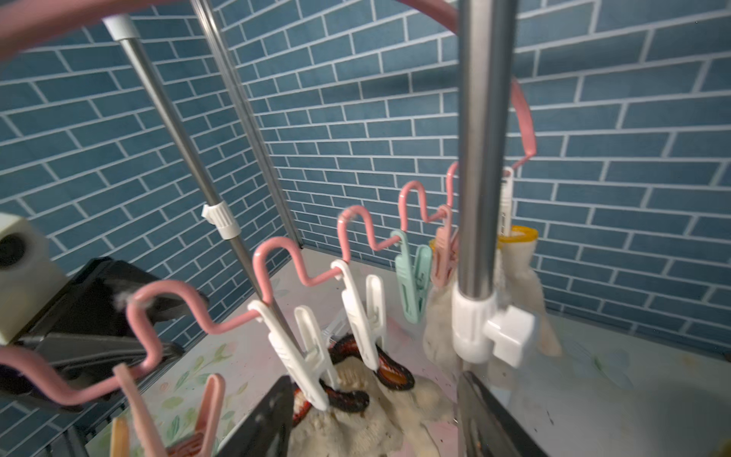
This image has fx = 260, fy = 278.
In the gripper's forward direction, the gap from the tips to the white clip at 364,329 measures 0.06 meters.
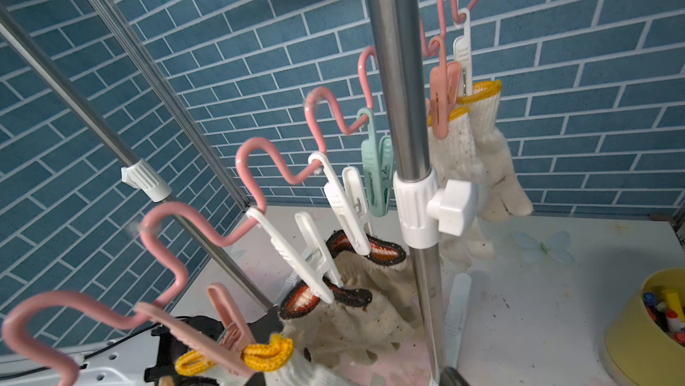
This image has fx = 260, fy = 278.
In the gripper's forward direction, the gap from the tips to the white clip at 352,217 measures 0.12 meters.
